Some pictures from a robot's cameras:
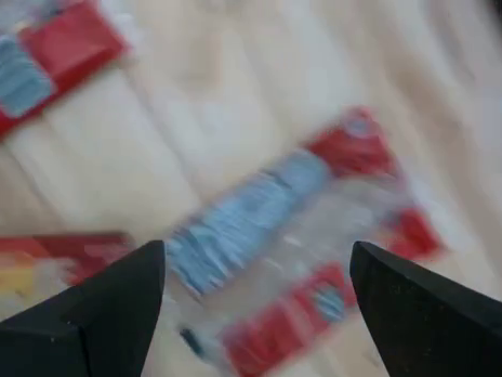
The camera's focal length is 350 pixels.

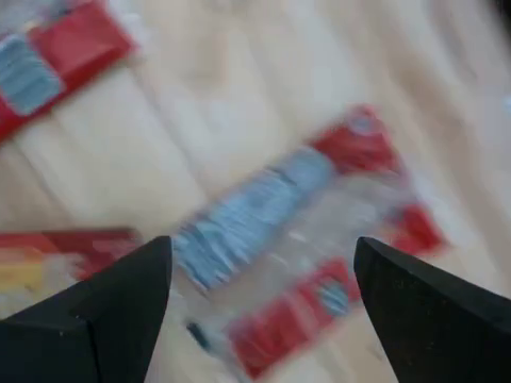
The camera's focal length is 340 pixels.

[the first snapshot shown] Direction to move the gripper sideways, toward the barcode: left.
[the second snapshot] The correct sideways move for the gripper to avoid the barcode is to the right.
